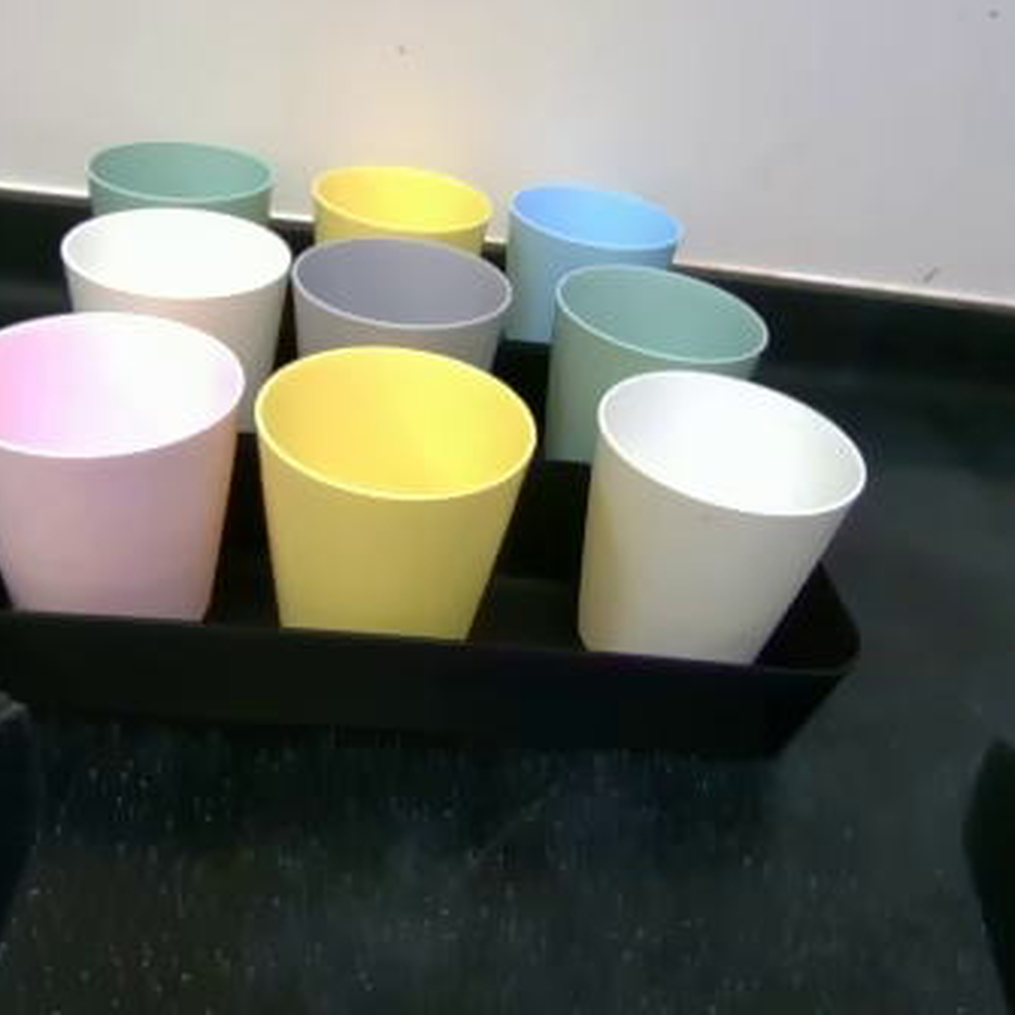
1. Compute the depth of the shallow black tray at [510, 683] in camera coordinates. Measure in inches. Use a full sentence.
The distance between the lens and the shallow black tray at [510, 683] is 10.7 in.
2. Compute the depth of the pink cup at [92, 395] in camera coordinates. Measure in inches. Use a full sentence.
The distance between the lens and the pink cup at [92, 395] is 11.5 in.
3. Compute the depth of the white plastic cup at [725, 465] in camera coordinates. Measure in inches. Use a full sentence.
The distance between the lens and the white plastic cup at [725, 465] is 12.5 in.
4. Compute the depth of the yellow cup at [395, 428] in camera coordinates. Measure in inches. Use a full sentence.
The distance between the lens and the yellow cup at [395, 428] is 12.2 in.
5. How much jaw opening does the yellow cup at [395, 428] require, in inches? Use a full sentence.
A grasp on the yellow cup at [395, 428] requires a jaw opening of about 2.6 in.
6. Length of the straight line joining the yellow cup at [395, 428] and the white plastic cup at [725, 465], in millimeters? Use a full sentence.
The vector from the yellow cup at [395, 428] to the white plastic cup at [725, 465] has a length of 107 mm.
